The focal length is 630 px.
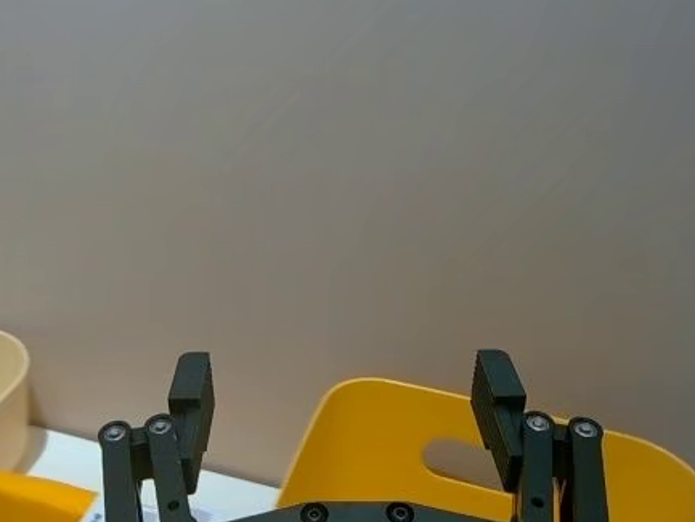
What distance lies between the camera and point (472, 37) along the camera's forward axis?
30.5cm

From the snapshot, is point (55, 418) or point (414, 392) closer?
point (414, 392)

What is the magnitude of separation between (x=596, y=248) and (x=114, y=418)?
0.345 m

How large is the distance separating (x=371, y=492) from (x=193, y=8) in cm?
30.3

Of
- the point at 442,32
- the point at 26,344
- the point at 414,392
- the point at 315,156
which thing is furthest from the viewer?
the point at 26,344

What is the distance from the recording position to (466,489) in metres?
0.388

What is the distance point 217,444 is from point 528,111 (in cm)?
30.2

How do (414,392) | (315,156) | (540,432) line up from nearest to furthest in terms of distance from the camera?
1. (540,432)
2. (315,156)
3. (414,392)

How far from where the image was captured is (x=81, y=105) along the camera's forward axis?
35.7 centimetres

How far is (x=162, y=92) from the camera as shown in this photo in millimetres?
345

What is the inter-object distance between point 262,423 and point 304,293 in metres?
0.108

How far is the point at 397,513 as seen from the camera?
12.7 cm

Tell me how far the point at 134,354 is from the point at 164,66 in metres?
0.198

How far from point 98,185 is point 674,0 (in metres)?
0.319

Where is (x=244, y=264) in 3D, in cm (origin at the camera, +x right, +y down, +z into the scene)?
(-6.3, 0.2, 38.0)

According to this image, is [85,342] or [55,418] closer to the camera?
[85,342]

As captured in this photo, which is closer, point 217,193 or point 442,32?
point 442,32

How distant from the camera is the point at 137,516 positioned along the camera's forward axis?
0.436ft

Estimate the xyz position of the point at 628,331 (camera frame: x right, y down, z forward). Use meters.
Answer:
(0.153, 0.038, 0.354)

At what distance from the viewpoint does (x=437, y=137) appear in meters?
0.328

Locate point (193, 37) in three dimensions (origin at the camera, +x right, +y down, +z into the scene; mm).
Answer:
(-82, -119, 329)

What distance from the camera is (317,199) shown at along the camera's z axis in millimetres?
355

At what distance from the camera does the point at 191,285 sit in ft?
1.294
